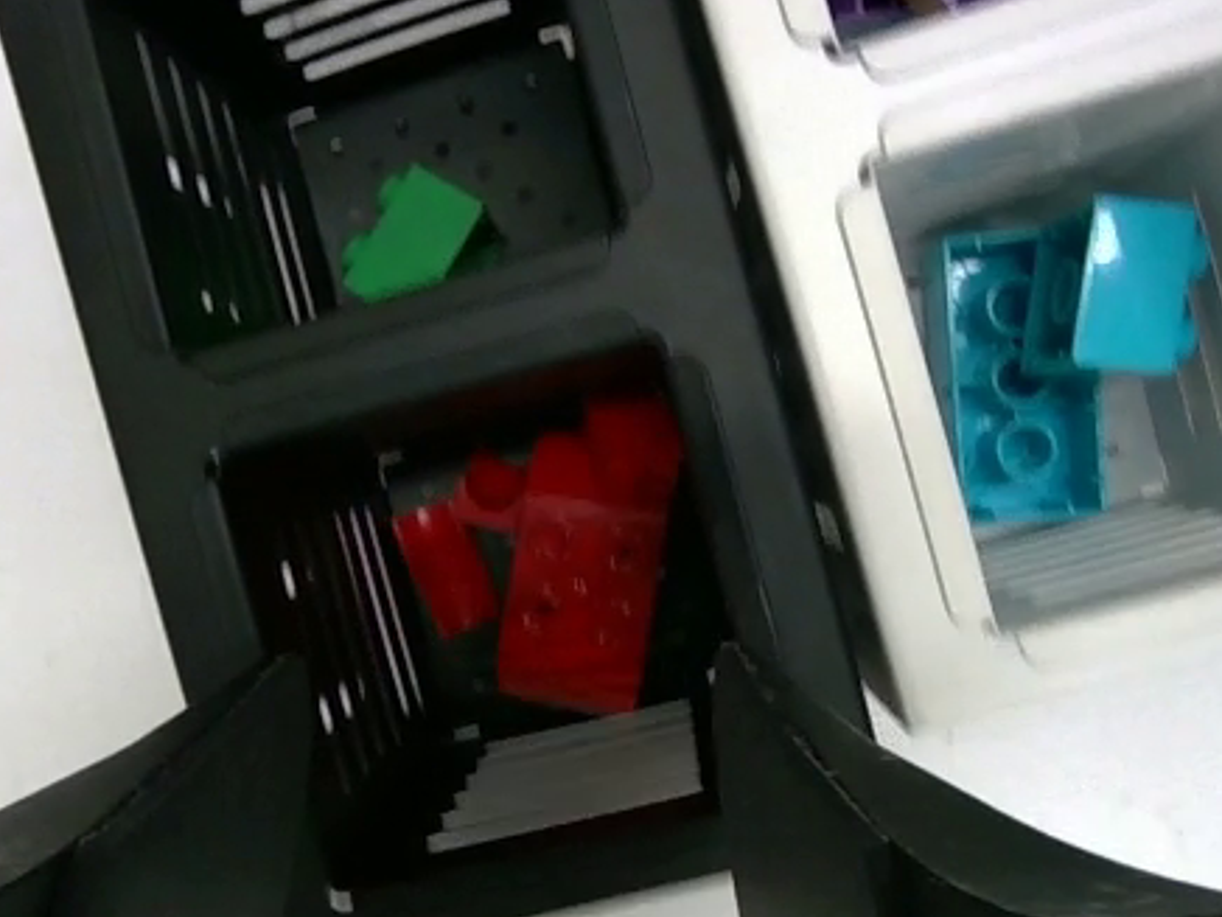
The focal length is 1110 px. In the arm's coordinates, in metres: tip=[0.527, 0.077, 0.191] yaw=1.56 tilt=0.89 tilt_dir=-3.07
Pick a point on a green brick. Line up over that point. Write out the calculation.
Green brick: pixel (410, 234)
Where the gripper would land: (574, 621)
Error right in the picture ~ -0.035 m
Error up in the picture ~ 0.086 m
Picture right, in the arm's axes = (cos(yaw), sin(yaw)) = (cos(1.56), sin(1.56)) = (0.011, 1.000)
Picture up, in the arm's axes = (-sin(yaw), cos(yaw)) = (-1.000, 0.011)
Move = error right * picture right + error up * picture up = -0.035 * (0.011, 1.000) + 0.086 * (-1.000, 0.011) = (-0.086, -0.034) m
Target = tip + move = (0.527, 0.077) + (-0.086, -0.034) = (0.441, 0.043) m
Length of the move = sqrt((-0.086)**2 + (-0.034)**2) = 0.092 m
Lined up already (within 0.02 m)? 0.092 >= 0.02, so no
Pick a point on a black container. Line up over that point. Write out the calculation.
Black container: pixel (124, 186)
Where the gripper would land: (574, 621)
Error right in the picture ~ -0.064 m
Error up in the picture ~ 0.075 m
Picture right, in the arm's axes = (cos(yaw), sin(yaw)) = (cos(1.56), sin(1.56)) = (0.011, 1.000)
Picture up, in the arm's axes = (-sin(yaw), cos(yaw)) = (-1.000, 0.011)
Move = error right * picture right + error up * picture up = -0.064 * (0.011, 1.000) + 0.075 * (-1.000, 0.011) = (-0.076, -0.063) m
Target = tip + move = (0.527, 0.077) + (-0.076, -0.063) = (0.451, 0.014) m
Length of the move = sqrt((-0.076)**2 + (-0.063)**2) = 0.099 m
Lined up already (within 0.02 m)? 0.099 >= 0.02, so no
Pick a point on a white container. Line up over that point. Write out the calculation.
White container: pixel (881, 158)
Where the gripper would land: (574, 621)
Error right in the picture ~ 0.054 m
Error up in the picture ~ 0.074 m
Picture right, in the arm's axes = (cos(yaw), sin(yaw)) = (cos(1.56), sin(1.56)) = (0.011, 1.000)
Picture up, in the arm's axes = (-sin(yaw), cos(yaw)) = (-1.000, 0.011)
Move = error right * picture right + error up * picture up = 0.054 * (0.011, 1.000) + 0.074 * (-1.000, 0.011) = (-0.073, 0.055) m
Target = tip + move = (0.527, 0.077) + (-0.073, 0.055) = (0.454, 0.132) m
Length of the move = sqrt((-0.073)**2 + 0.055**2) = 0.091 m
Lined up already (within 0.02 m)? 0.091 >= 0.02, so no
